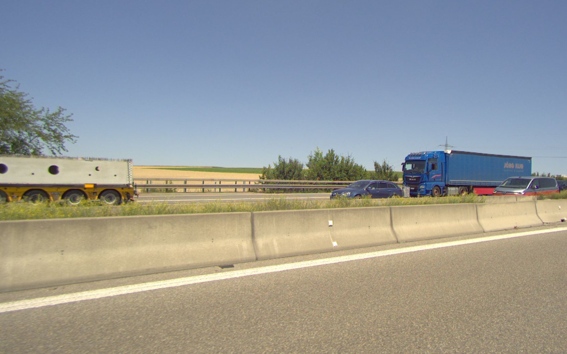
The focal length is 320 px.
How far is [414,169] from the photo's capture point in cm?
2662

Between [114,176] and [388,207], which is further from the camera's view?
[114,176]

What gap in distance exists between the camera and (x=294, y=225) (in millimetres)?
6253

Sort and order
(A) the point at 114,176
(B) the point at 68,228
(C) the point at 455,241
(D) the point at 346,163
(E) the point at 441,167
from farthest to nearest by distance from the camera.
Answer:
1. (D) the point at 346,163
2. (E) the point at 441,167
3. (A) the point at 114,176
4. (C) the point at 455,241
5. (B) the point at 68,228

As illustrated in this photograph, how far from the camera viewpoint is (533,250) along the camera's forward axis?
6506 mm

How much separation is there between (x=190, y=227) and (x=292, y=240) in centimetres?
191

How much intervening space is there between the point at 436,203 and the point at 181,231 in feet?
21.4

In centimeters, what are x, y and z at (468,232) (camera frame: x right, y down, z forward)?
(501, 143, 849)

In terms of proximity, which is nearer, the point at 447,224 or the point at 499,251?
the point at 499,251

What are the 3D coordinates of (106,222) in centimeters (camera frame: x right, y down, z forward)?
(-255, 63, 478)

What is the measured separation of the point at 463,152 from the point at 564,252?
79.4 feet

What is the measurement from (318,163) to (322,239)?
2927cm

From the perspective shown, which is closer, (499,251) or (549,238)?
(499,251)

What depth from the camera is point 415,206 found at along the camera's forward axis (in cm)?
800

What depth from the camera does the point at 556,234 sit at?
8.28 metres

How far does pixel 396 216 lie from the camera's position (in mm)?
7573

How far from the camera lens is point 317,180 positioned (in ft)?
113

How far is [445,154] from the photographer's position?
27.1 m

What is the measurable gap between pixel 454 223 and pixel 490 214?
192 cm

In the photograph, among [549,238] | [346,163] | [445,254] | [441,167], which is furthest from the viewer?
[346,163]

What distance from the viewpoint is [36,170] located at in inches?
552

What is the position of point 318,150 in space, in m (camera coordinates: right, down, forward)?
(4.06, -2.93, 36.18)

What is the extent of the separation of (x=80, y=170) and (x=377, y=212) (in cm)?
1342
